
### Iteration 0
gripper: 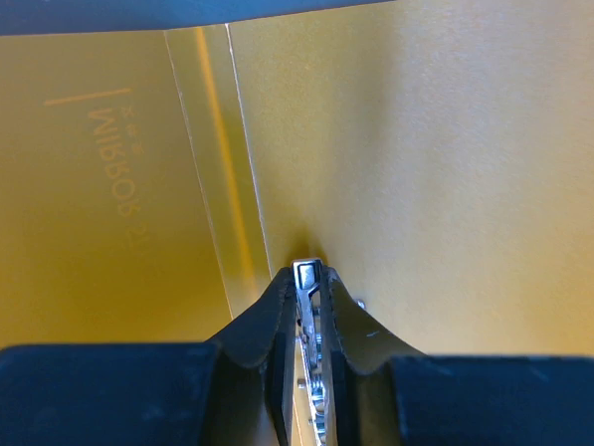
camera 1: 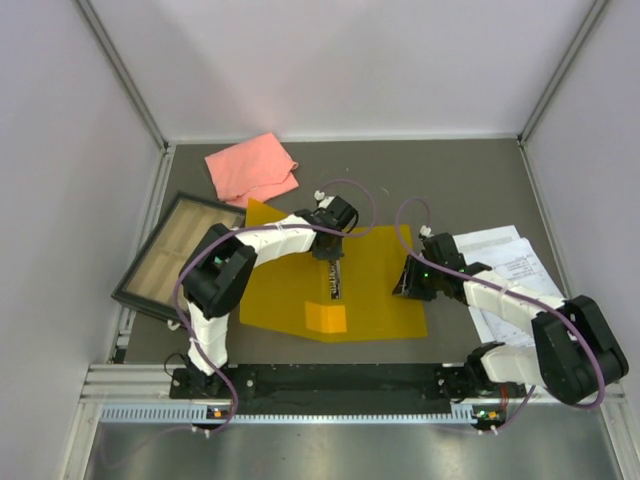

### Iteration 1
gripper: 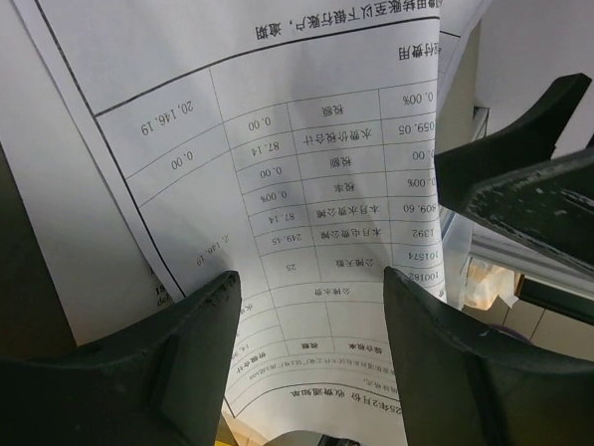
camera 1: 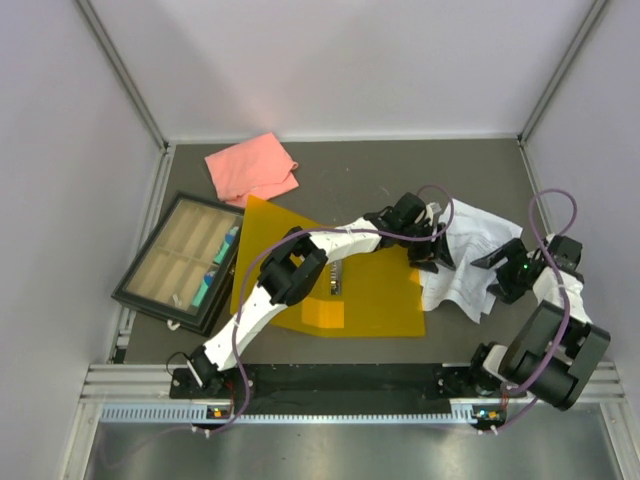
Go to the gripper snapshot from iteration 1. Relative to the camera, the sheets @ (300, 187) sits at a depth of 0.14 m.
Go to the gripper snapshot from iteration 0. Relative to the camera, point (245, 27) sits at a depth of 0.12 m.
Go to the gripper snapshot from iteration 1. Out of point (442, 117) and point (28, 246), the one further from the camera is point (442, 117).
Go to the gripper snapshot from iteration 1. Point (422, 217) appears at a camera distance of 0.14 m.
